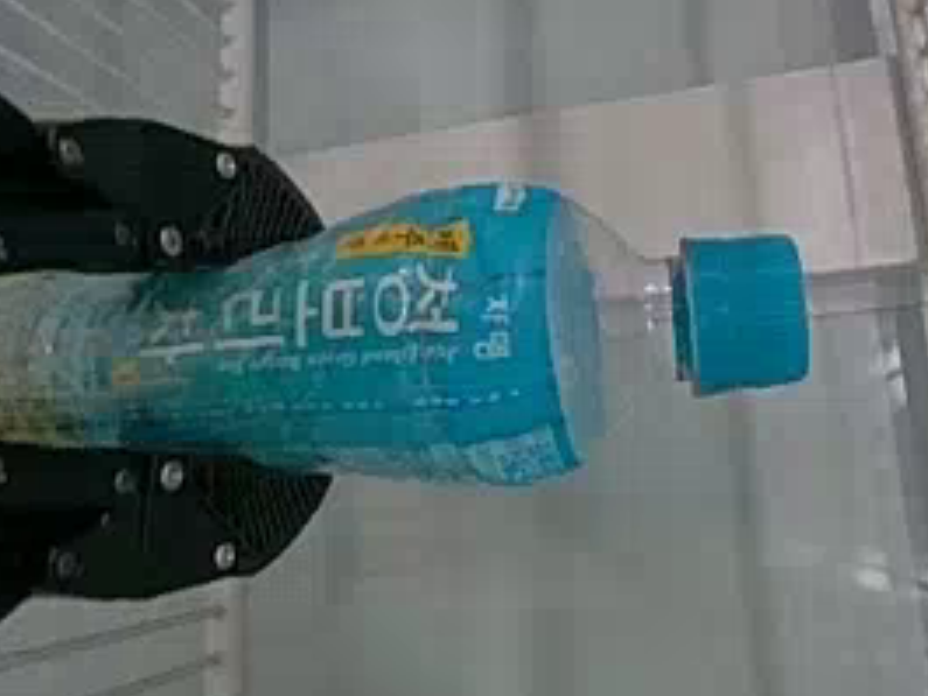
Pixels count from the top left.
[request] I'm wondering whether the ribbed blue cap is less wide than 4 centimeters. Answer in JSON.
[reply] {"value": true}
